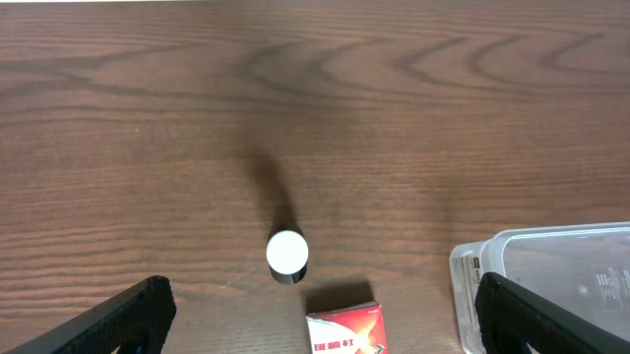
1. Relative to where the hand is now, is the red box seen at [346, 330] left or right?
right
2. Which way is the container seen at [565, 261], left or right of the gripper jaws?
right
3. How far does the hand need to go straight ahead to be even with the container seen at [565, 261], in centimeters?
20.7
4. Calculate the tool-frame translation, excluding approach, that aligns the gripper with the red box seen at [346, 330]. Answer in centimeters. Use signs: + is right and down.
[2.7, 17.6]
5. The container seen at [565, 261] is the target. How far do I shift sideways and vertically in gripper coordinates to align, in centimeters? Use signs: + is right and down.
[27.8, 16.8]
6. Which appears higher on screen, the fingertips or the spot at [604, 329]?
the fingertips
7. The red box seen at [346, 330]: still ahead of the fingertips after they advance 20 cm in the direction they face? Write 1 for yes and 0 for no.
0
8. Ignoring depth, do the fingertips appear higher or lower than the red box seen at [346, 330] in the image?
higher
